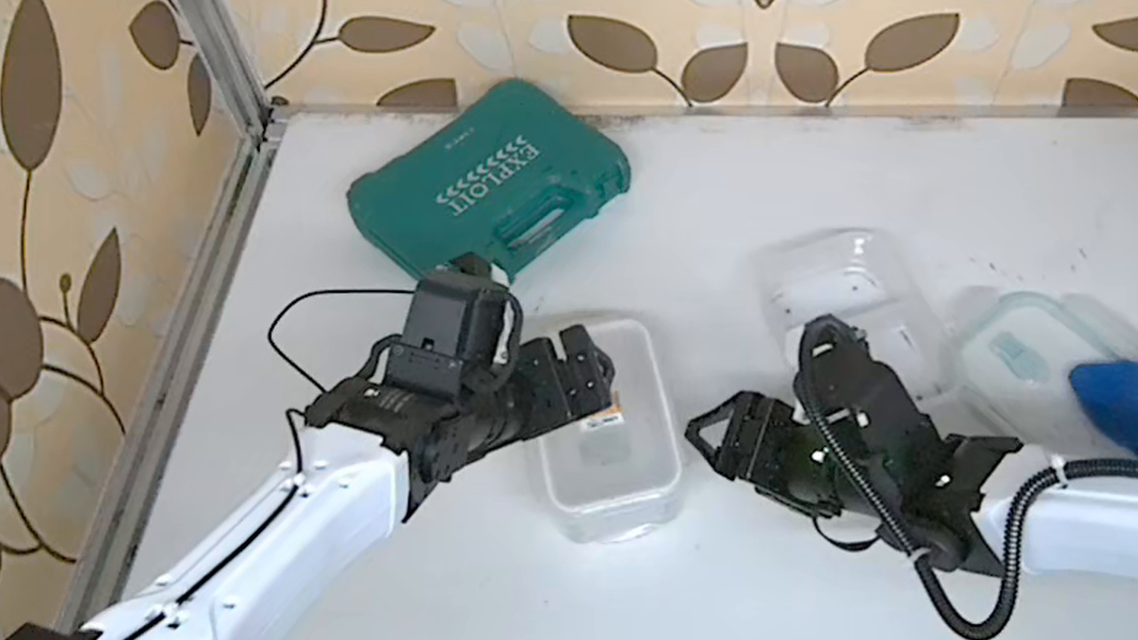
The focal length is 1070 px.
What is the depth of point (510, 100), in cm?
119.7
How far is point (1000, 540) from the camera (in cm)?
62.5
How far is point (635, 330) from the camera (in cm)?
95.3
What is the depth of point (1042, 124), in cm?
123.7
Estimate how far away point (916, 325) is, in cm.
103.4
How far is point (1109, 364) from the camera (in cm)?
99.4
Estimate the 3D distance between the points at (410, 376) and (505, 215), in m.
0.418
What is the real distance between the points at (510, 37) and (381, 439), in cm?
67.7
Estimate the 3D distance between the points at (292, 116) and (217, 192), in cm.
12.0
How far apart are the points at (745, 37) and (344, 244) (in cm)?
48.4
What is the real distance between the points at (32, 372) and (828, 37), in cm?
82.9
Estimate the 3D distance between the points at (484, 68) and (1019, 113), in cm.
62.3
